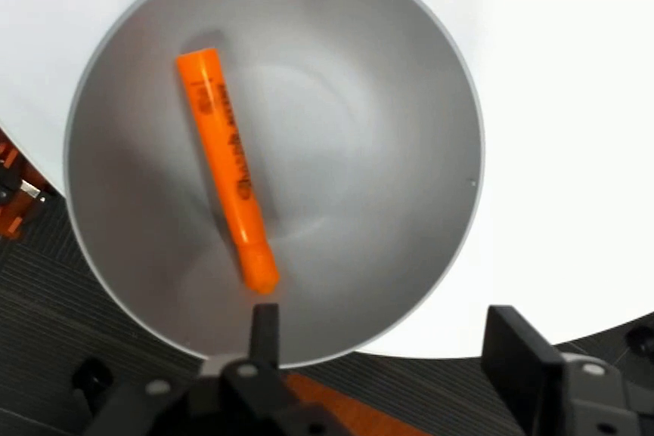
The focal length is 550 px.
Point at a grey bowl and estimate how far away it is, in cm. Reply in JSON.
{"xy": [354, 100], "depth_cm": 27.3}
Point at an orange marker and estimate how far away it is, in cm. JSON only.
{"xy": [199, 65], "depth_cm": 23.6}
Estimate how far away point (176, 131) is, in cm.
26.7
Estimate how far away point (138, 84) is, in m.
0.231
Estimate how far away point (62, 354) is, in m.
1.131
